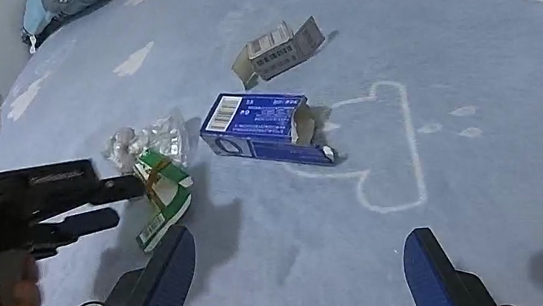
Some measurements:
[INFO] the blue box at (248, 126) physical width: 5.5 centimeters
